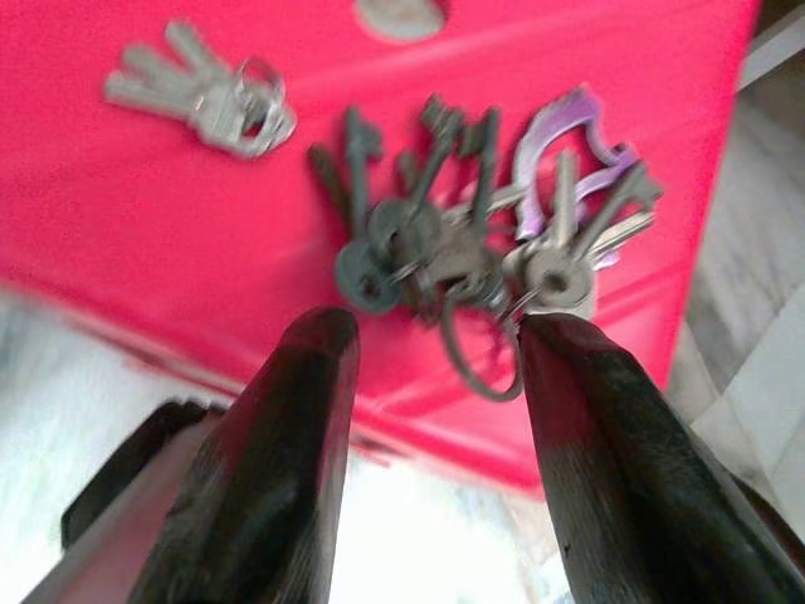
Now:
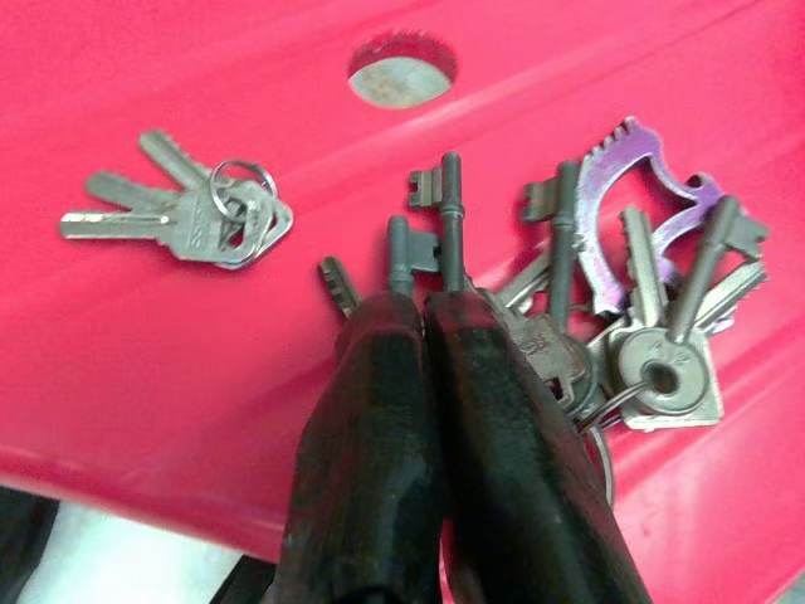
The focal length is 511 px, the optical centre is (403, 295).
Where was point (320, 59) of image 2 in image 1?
out of view
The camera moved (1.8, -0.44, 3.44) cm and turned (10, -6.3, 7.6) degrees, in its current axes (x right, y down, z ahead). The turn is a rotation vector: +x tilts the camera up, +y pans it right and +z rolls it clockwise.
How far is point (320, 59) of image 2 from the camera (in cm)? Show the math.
Same point in image 1: out of view, so can't triangulate
Depth ~ 14.4 cm
